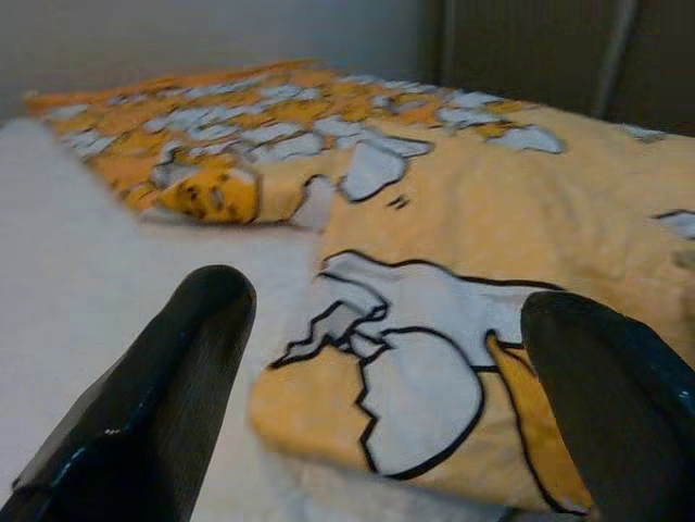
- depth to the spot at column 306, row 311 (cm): 36.5
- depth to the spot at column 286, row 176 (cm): 50.4
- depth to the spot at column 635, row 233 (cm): 42.0
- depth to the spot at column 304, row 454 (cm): 29.1
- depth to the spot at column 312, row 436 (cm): 28.5
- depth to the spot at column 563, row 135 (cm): 70.8
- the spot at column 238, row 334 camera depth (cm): 9.6
